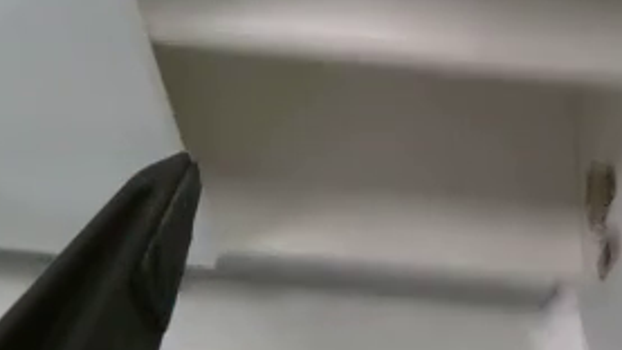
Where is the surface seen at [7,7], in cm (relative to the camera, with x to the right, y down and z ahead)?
(-19.1, -10.6, 50.5)

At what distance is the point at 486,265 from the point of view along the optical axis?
68.6 centimetres

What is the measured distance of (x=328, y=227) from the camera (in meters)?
0.72

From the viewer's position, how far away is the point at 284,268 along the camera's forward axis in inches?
32.84

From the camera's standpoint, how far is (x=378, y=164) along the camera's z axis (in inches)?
29.88

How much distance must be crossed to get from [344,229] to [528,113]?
9.67 inches

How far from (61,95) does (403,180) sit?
13.04 inches

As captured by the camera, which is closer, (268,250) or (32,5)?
(32,5)

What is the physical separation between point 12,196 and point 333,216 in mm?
287

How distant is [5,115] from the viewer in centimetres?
60.1

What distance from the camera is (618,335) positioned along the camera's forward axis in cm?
56.8

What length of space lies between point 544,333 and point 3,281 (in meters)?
0.60

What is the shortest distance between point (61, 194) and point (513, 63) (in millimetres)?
413

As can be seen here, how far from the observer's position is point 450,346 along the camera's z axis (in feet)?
2.50

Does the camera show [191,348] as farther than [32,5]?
Yes

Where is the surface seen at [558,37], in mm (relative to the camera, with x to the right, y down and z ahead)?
(168, -94, 483)

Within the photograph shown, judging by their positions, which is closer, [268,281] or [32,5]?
[32,5]

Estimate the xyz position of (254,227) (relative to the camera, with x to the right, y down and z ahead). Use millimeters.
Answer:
(-52, 53, 729)

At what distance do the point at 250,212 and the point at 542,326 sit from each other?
0.33 metres

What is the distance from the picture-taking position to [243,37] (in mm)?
512

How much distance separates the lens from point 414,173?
2.452 feet
